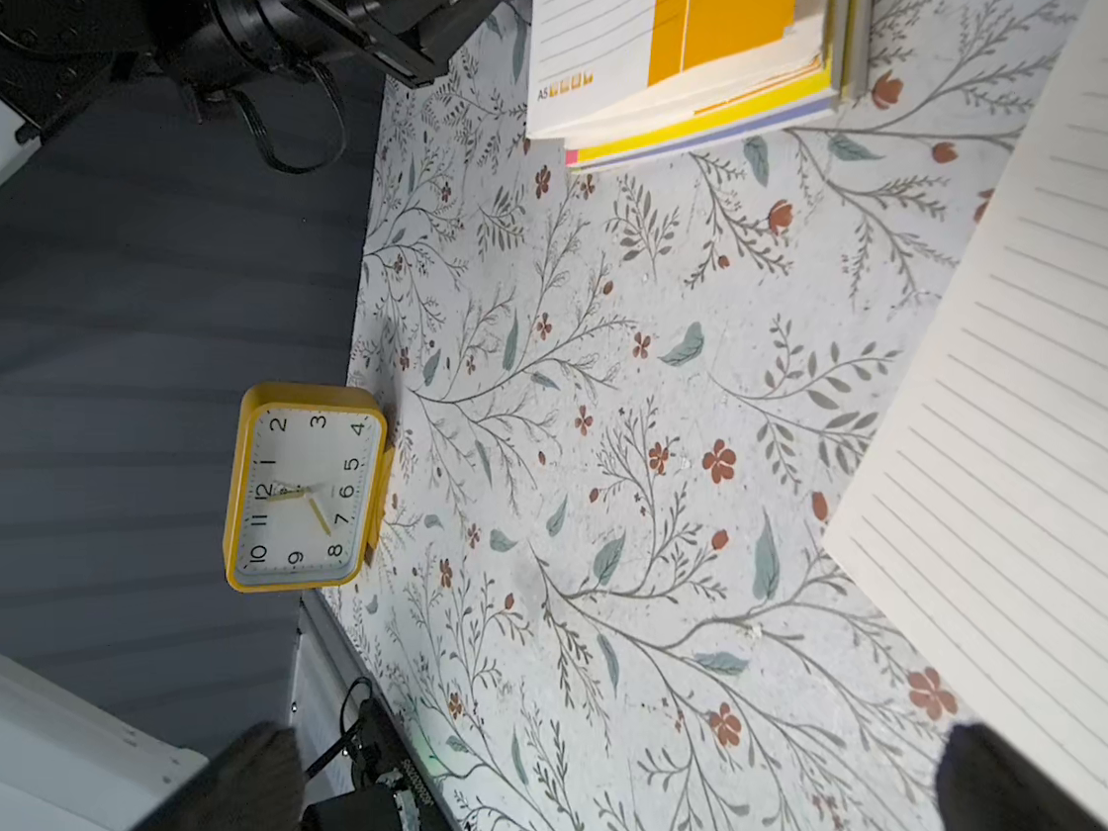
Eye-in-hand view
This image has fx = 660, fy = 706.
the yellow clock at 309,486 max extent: 15.5 cm
